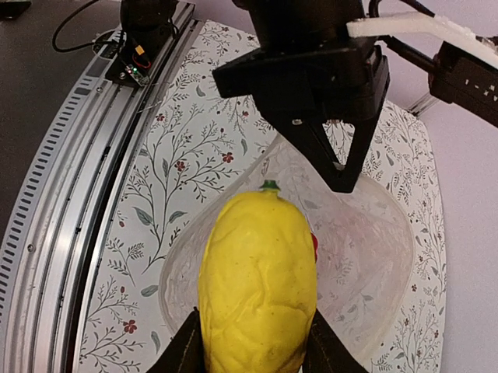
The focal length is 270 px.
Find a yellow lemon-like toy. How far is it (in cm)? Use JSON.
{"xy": [257, 272], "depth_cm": 7.0}
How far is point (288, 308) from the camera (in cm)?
6.9
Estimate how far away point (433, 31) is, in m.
0.070
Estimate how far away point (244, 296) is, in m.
0.069
